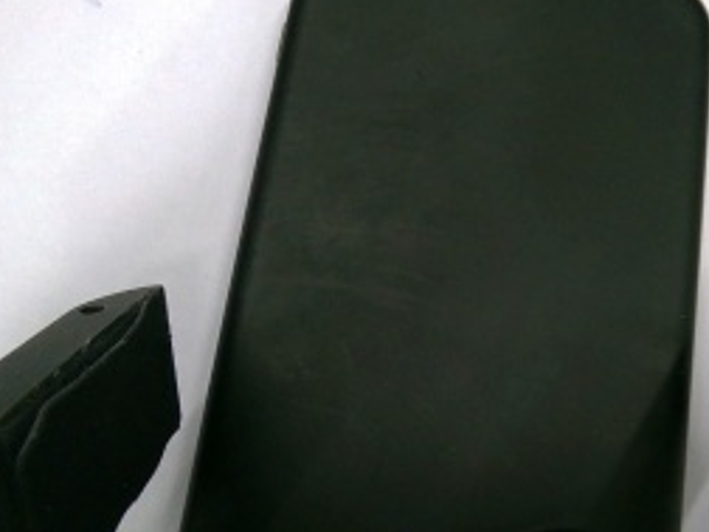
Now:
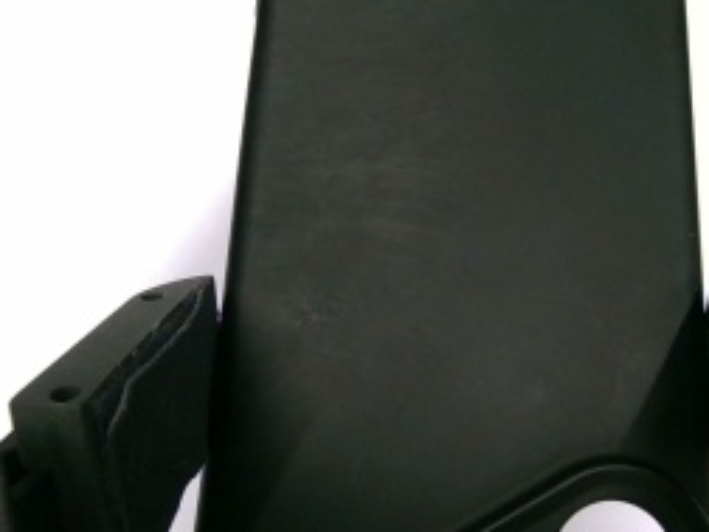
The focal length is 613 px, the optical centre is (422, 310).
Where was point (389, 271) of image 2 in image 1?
moved
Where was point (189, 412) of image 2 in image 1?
on the gripper
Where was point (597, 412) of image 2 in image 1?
moved
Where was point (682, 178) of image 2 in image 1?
moved
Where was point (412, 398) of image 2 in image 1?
moved
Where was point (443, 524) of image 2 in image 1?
moved
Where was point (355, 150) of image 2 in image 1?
moved
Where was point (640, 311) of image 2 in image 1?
moved
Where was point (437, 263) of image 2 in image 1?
moved
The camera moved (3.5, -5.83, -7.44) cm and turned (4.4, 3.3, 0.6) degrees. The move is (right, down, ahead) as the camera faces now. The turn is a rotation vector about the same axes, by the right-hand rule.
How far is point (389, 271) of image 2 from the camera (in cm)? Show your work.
Same point in image 1: it moved, so can't triangulate
Depth by eye ≈ 9.0 cm
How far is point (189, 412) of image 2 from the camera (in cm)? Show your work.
Same point in image 1: it moves with the camera, so can't triangulate
Depth by eye ≈ 8.3 cm
